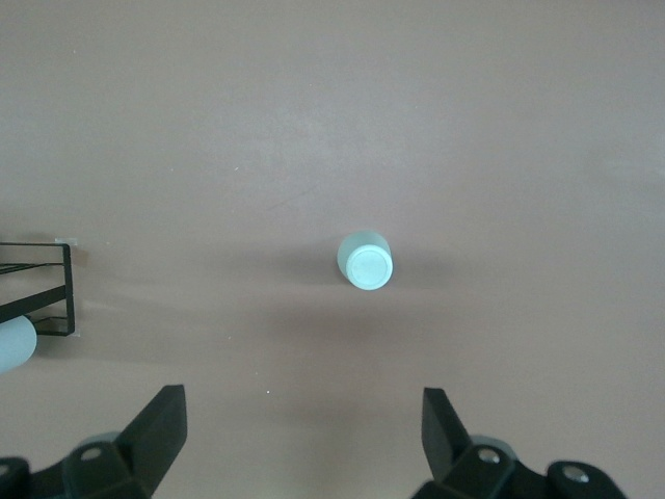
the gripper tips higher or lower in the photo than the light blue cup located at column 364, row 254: lower
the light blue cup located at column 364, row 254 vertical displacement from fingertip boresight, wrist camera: up: 0.7 inches
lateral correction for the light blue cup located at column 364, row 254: right: 1.9 inches
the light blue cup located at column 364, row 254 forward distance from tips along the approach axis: 12.6 inches
